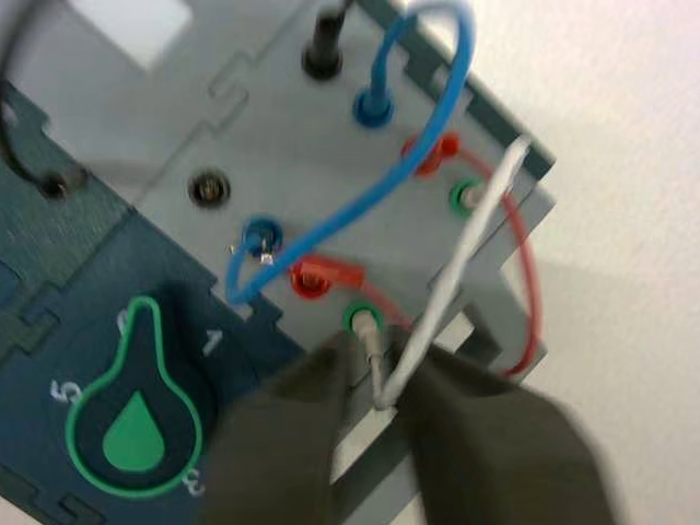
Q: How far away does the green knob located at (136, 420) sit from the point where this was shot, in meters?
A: 0.142
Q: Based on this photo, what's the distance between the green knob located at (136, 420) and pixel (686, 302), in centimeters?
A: 29.3
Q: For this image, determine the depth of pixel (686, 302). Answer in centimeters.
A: 27.1
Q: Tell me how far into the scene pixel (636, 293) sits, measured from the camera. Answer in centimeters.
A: 26.8
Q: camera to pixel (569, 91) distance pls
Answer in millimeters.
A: 249
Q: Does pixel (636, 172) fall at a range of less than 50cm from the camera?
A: Yes.
